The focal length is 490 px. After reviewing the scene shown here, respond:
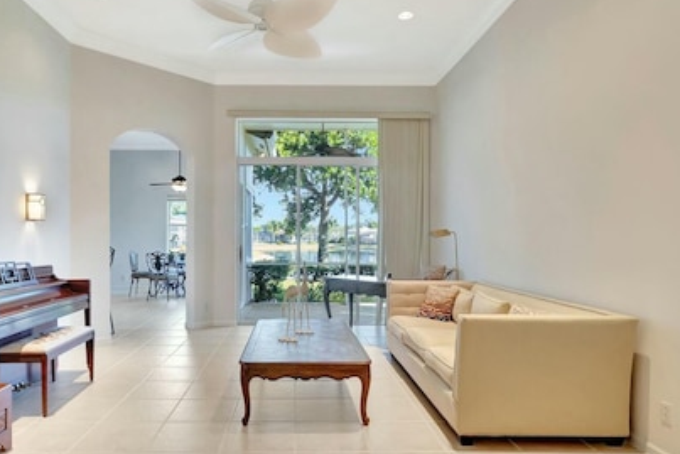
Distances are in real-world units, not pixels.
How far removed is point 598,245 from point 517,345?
94 cm

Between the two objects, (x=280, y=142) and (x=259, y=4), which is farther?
(x=280, y=142)

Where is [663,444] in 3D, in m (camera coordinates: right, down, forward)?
(1.74, 1.19, 2.74)

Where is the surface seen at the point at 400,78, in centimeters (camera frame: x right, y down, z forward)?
(81, -204, 700)

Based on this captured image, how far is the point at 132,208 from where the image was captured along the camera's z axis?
35.6ft

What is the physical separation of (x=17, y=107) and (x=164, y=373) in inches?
108

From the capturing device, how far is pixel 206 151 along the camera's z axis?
6.62 m

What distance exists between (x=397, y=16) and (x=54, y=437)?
190 inches

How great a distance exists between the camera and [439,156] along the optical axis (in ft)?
22.7

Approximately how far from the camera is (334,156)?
7111 mm

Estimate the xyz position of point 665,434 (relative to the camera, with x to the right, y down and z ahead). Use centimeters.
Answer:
(174, 113, 273)

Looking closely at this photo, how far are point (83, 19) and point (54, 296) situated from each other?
303cm

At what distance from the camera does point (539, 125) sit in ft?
13.5

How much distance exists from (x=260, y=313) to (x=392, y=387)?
3.47 metres

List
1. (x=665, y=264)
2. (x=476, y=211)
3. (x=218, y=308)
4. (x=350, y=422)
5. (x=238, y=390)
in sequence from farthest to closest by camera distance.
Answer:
(x=218, y=308)
(x=476, y=211)
(x=238, y=390)
(x=350, y=422)
(x=665, y=264)

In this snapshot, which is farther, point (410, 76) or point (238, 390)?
point (410, 76)

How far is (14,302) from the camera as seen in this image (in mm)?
3421

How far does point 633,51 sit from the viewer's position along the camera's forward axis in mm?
3022

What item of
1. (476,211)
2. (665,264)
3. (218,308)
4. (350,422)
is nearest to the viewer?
(665,264)

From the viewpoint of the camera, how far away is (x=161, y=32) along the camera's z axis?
545 cm

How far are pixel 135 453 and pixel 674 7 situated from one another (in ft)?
12.4

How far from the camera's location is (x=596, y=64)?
3.38 m

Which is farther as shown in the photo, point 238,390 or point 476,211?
point 476,211
